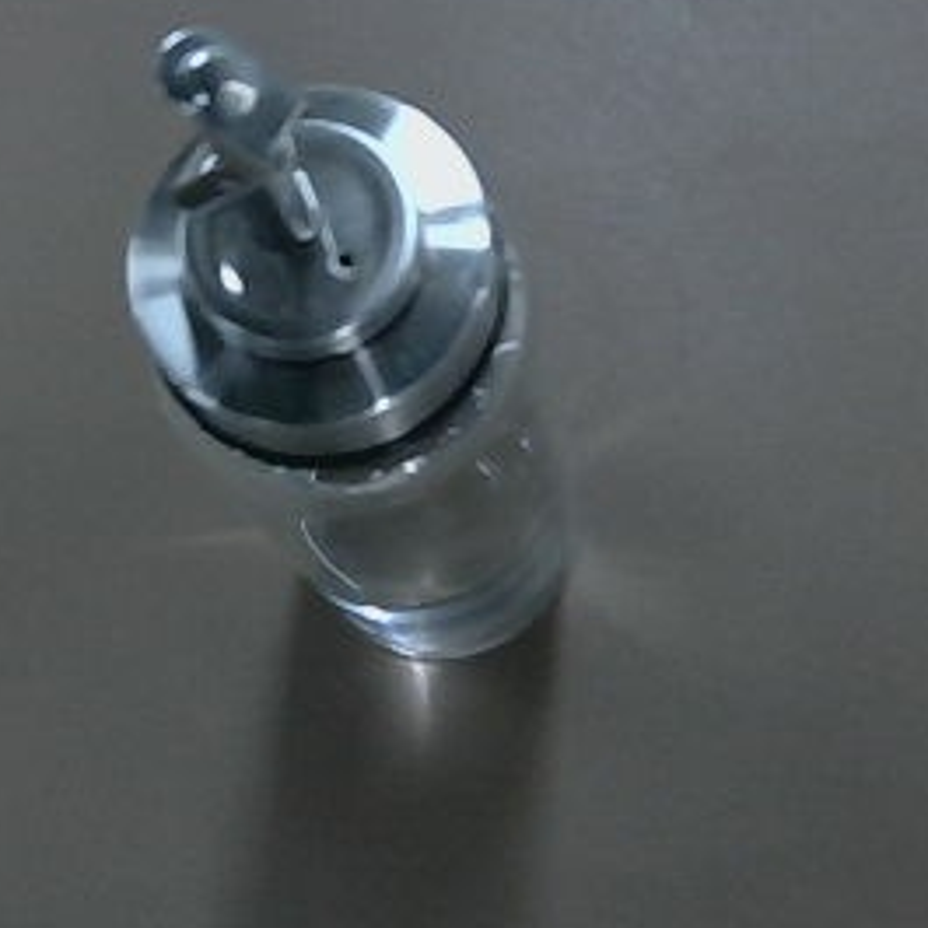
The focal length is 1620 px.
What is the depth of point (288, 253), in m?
0.22
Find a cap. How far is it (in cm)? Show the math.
Pixel: (316, 274)
Opposite edges: (287, 455), (345, 88)
Apparent span = sqrt((345 - 287)^2 + (455 - 88)^2) = 372 px
True span ≈ 5.4 cm
Depth = focal length * true span / apparent span = 1620 * 5.4 / 372 = 23.5 cm
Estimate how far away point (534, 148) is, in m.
0.40
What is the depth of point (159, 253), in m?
0.23
